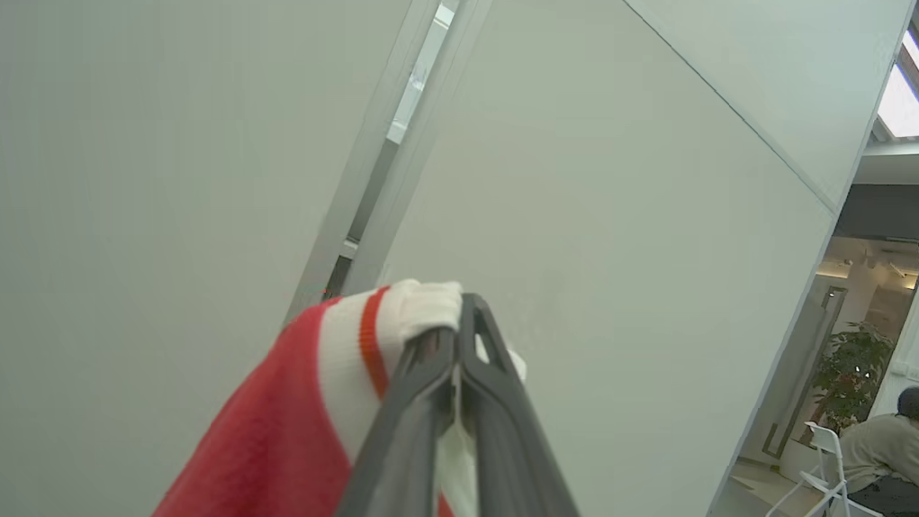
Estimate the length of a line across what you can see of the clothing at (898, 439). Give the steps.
Physical size ≈ 30.2 cm
Edge pixels: (897, 415), (900, 477)
Size in the image = sqrt((900 - 897)^2 + (477 - 415)^2) = 62 px
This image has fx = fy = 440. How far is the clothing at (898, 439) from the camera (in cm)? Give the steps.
Distance from the camera = focal length * physical size / size in the image = 440 * 30.2 / 62 = 214.3 cm
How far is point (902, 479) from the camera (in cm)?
204.3
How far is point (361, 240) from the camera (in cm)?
56.3
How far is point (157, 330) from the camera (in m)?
0.481
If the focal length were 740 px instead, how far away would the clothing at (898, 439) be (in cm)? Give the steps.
Distance from the camera = focal length * physical size / size in the image = 740 * 30.2 / 62 = 360.5 cm
